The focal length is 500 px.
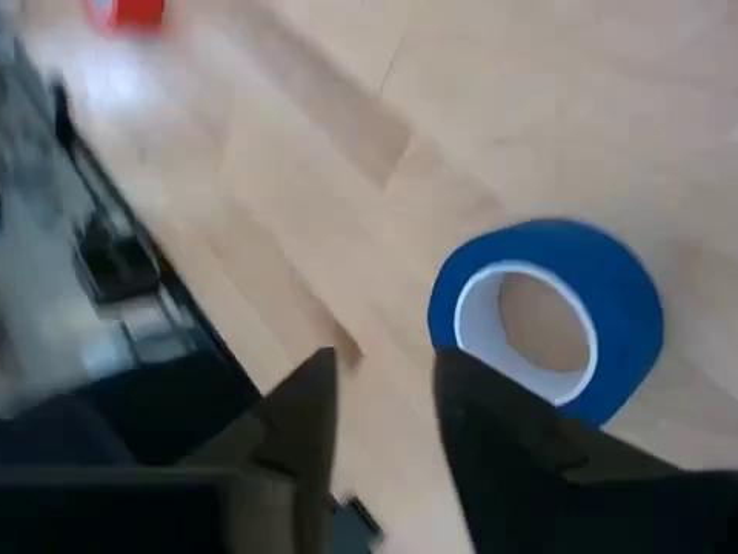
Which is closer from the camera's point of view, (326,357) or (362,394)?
(326,357)

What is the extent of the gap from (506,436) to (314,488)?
2.8 centimetres

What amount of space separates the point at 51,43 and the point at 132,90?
183mm

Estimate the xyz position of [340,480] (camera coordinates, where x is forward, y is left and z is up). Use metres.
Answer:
(0.276, 0.016, -0.114)

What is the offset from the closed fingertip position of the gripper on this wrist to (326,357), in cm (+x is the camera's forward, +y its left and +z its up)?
(-1.3, 1.1, 0.3)

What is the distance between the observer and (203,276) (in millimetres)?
335

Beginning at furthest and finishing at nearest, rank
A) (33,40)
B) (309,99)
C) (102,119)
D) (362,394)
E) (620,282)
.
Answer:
(33,40), (102,119), (362,394), (309,99), (620,282)

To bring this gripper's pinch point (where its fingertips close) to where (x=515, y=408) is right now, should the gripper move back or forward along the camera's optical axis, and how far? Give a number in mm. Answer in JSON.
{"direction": "back", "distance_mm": 35}

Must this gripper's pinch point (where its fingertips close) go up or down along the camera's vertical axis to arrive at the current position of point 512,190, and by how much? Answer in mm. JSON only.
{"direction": "up", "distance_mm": 47}

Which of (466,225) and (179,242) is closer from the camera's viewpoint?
(466,225)

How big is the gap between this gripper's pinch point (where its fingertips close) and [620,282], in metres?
0.069

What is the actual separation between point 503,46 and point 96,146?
39.6 centimetres

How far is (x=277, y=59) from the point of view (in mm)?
229

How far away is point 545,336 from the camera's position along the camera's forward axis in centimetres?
16.9

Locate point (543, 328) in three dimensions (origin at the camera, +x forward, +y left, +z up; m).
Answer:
(0.168, -0.057, -0.017)

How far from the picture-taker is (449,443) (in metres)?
0.094

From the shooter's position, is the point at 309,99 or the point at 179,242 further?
the point at 179,242

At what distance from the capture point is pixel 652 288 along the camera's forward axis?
0.461ft

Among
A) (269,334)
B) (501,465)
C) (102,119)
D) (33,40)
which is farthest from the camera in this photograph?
(33,40)

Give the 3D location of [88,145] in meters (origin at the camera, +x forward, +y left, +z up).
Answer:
(0.438, 0.259, 0.121)

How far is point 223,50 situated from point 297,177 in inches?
3.34

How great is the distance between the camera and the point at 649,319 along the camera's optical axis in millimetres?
135

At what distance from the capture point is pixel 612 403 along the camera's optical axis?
141 mm

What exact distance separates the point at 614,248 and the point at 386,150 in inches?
3.61

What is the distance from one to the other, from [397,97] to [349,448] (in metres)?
0.176

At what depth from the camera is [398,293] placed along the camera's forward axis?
21.1cm

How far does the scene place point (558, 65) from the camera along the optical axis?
0.146 metres
